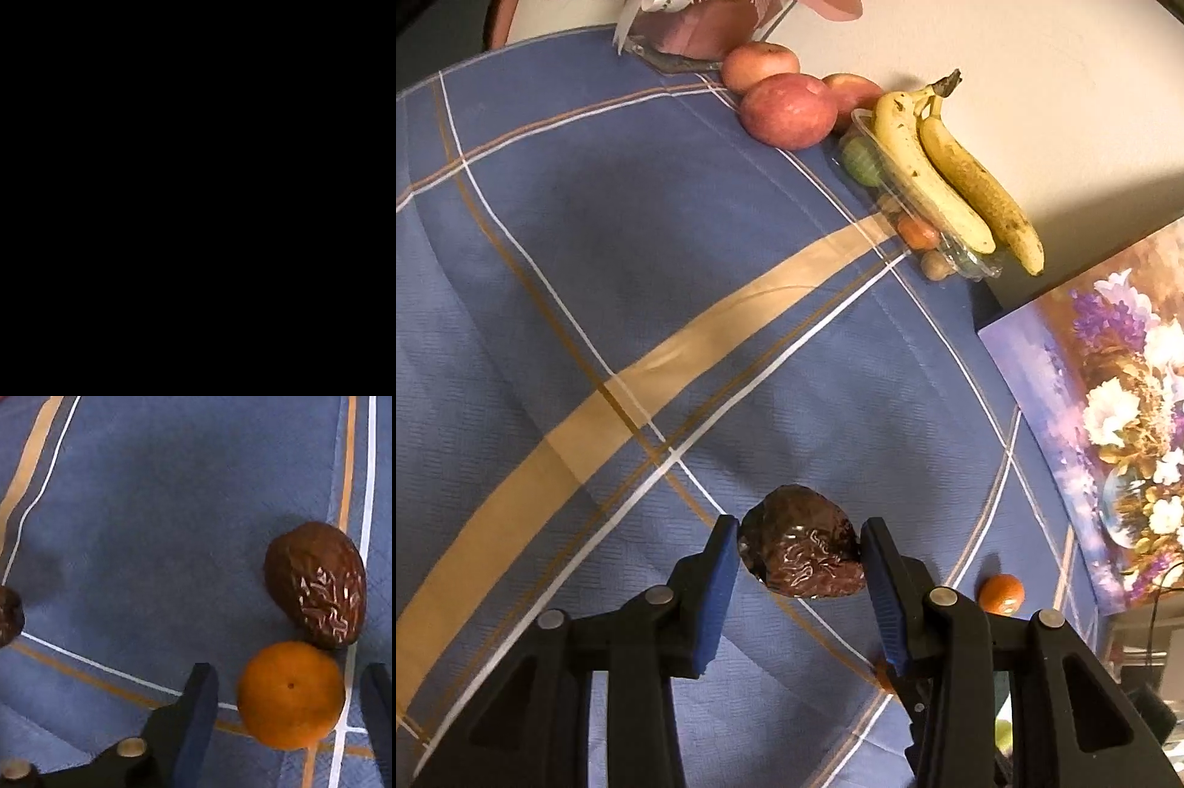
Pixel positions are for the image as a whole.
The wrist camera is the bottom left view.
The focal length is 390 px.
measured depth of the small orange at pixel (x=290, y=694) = 4in
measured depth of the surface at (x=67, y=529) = 8in
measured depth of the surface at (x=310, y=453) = 6in
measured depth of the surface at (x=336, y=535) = 5in
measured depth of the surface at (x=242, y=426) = 7in
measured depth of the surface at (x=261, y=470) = 7in
